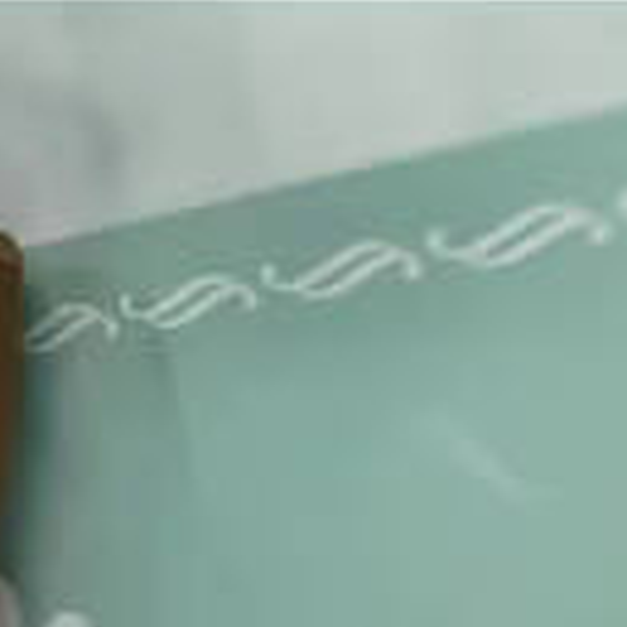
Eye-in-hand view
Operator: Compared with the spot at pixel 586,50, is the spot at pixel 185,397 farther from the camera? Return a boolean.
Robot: True
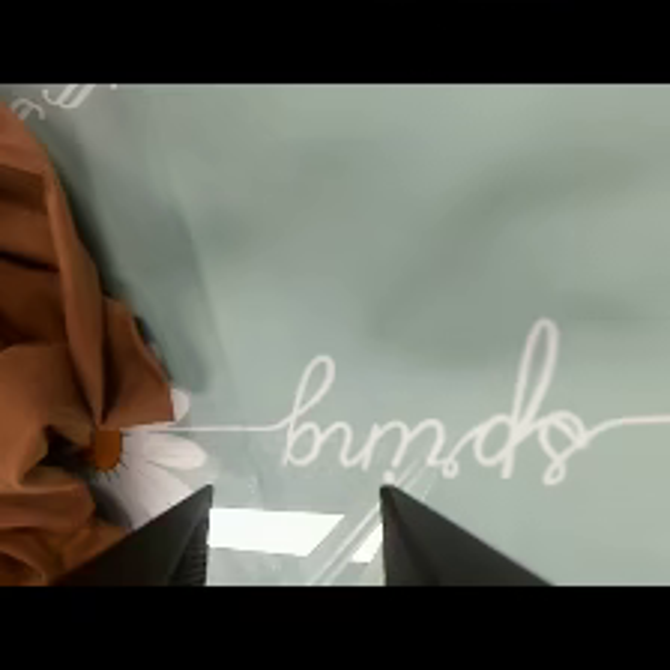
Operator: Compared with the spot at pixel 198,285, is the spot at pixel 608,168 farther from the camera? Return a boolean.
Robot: False
